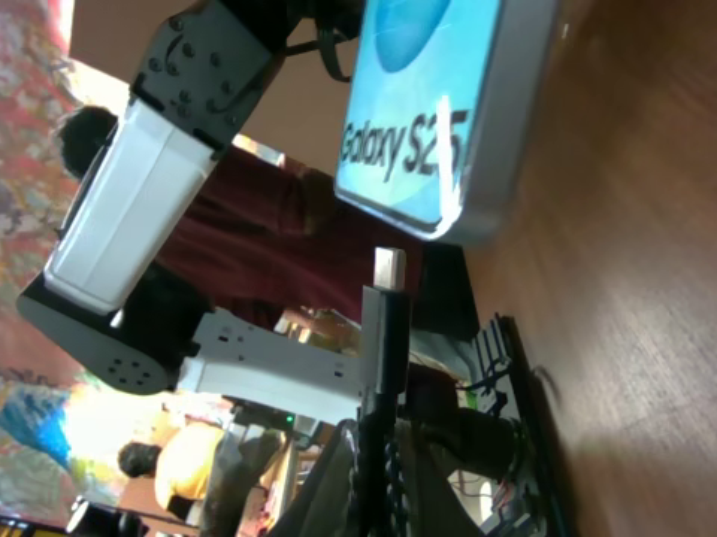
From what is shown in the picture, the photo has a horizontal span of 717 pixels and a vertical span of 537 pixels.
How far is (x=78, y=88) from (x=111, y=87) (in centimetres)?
14.4

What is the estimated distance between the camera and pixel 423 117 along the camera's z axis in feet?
0.239

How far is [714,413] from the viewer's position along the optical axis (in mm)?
330

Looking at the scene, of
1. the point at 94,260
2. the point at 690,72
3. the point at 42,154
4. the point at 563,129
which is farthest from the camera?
the point at 42,154

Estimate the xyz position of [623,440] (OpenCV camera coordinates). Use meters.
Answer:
(0.224, 0.145, 0.397)

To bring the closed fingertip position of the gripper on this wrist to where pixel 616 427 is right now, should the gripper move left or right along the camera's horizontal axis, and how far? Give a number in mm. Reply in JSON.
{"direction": "right", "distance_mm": 220}

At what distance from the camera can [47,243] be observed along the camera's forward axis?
8.530ft

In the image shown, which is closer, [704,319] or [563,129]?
[704,319]

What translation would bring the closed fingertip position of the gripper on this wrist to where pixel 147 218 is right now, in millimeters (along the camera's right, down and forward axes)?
(-140, -67, 225)

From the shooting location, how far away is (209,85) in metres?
0.262

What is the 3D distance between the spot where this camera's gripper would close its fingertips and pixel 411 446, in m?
0.018

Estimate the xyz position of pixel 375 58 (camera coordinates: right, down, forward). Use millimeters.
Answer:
(4, -44, 102)

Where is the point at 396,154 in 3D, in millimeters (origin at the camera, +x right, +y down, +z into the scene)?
(7, -19, 82)

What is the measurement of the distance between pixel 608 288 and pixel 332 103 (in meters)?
0.557

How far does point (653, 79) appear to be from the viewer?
529mm

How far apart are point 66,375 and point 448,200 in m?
3.585

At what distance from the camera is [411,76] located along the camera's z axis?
0.262ft

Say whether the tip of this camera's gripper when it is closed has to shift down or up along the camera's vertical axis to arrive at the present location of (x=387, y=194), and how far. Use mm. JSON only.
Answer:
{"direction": "up", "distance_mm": 47}

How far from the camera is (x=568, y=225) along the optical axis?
59.0 centimetres

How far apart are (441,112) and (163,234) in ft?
0.983

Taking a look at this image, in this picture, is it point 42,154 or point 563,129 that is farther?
point 42,154

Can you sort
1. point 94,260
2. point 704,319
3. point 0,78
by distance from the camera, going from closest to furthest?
1. point 94,260
2. point 704,319
3. point 0,78

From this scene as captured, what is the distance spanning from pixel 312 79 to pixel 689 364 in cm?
68.6

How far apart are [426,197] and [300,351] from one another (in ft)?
1.247

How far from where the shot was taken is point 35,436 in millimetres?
3355

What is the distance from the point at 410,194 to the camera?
0.242 ft

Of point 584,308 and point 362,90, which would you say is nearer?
point 362,90
